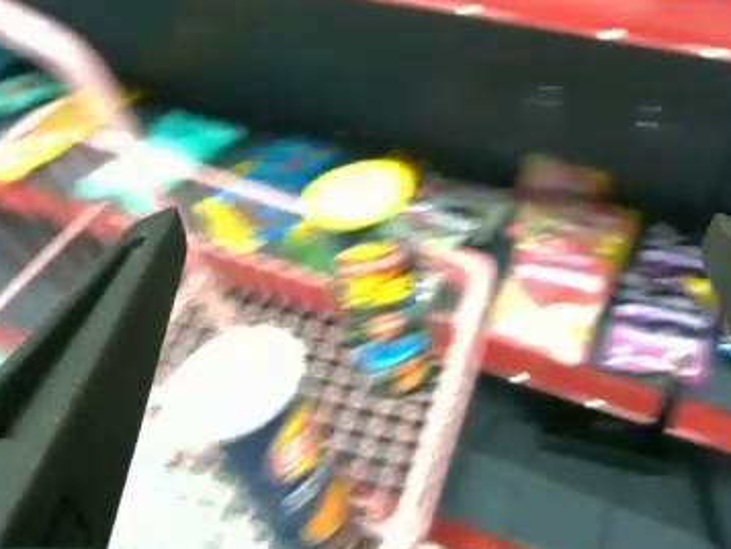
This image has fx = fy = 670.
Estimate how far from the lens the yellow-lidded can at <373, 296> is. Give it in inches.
19.7
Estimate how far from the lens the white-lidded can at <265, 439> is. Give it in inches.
13.8
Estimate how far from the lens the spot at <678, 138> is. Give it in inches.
31.8
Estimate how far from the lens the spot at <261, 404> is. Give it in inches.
13.7
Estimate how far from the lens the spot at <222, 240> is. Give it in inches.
34.7
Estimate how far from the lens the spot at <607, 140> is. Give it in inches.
33.6
